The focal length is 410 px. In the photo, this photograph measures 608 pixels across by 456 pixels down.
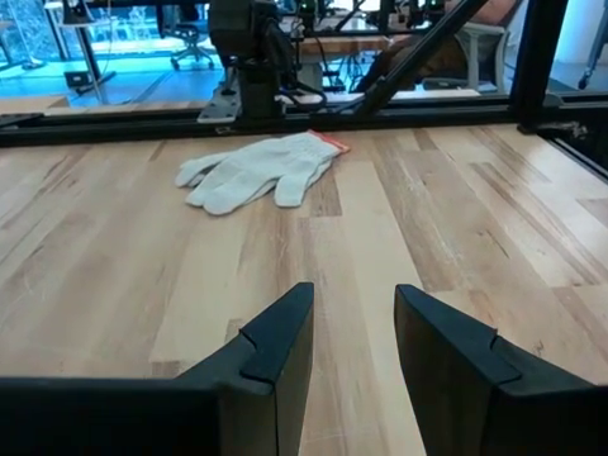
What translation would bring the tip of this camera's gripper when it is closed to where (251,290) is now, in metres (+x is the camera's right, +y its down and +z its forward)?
(-0.051, 0.025, 0.185)

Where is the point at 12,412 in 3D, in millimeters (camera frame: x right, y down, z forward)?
(-25, 16, 36)

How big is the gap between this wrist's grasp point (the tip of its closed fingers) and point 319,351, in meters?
0.15

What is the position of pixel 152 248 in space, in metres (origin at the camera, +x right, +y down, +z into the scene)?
(-0.125, 0.017, 0.343)

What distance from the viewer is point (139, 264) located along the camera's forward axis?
0.33 meters

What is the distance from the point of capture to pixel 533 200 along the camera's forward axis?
383 millimetres

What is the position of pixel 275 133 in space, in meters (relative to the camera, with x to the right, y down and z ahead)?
(-0.038, -0.127, 0.556)

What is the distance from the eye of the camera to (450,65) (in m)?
2.17

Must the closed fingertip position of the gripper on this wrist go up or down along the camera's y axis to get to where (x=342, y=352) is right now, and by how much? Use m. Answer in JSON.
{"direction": "down", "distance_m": 0.054}

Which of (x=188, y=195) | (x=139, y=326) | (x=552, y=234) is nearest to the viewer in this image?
(x=139, y=326)

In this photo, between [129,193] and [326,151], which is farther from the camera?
[326,151]

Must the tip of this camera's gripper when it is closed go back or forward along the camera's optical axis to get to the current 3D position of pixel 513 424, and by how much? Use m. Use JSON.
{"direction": "back", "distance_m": 0.057}

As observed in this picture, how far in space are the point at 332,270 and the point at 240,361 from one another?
0.25 meters

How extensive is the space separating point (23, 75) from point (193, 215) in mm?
4324

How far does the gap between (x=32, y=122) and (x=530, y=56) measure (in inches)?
26.71

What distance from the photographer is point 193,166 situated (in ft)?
1.53

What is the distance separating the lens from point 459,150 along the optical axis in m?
0.49

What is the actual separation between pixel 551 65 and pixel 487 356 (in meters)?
0.58

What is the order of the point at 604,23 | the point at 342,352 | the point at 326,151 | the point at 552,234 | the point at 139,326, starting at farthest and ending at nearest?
the point at 604,23 > the point at 326,151 > the point at 552,234 > the point at 139,326 > the point at 342,352

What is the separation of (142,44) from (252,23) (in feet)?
11.84

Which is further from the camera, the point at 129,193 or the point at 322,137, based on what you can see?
the point at 322,137

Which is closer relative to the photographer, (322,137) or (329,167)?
(329,167)

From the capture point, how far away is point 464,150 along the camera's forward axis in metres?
0.49

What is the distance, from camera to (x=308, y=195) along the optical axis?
0.41 m

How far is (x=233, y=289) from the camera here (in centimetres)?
29.5

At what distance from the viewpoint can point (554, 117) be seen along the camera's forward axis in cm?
55.0

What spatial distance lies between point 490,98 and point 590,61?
3491mm
